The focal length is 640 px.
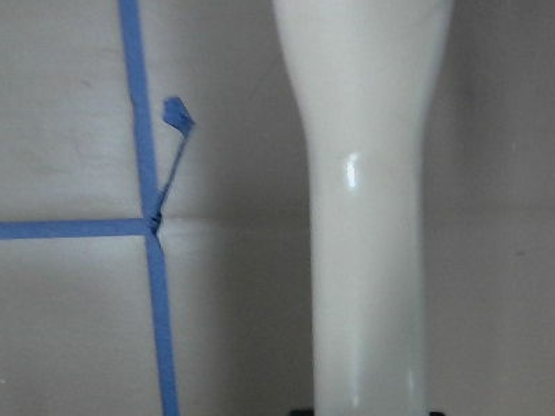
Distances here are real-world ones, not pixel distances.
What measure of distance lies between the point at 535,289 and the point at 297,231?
0.482ft

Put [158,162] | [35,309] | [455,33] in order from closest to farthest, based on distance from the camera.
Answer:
[455,33]
[158,162]
[35,309]

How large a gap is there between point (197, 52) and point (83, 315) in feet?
0.546

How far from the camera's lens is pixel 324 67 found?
13.5 cm

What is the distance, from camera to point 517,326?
0.376 metres

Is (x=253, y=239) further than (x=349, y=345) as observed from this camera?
Yes

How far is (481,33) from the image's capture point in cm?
33.2

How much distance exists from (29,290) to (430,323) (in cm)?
23.6

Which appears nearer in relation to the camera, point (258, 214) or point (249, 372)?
point (258, 214)

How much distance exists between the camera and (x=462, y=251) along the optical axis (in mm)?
365

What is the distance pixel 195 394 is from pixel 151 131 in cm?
16.3

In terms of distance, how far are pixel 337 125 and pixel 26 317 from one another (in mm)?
305

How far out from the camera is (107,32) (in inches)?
13.31

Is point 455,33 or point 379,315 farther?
point 455,33

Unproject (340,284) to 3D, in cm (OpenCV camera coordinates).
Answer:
(1.3, 1.6, 13.5)

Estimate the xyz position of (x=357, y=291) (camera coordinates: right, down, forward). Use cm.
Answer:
(1.7, 1.8, 13.3)

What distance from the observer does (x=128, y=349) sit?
1.268ft

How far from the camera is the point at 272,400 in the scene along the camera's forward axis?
1.292ft

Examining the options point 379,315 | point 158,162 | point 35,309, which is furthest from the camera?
point 35,309

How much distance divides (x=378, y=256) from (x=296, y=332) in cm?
25.8

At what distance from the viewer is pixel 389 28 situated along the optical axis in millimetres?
131

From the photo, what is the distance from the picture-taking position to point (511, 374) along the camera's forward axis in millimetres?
385

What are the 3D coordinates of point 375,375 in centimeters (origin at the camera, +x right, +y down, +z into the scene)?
(2.1, 3.5, 13.1)
